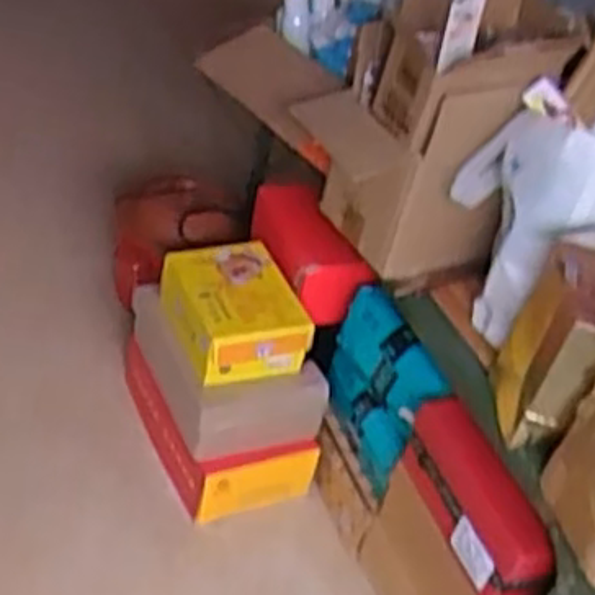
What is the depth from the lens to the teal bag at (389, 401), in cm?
140.4
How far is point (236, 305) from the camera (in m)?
1.413
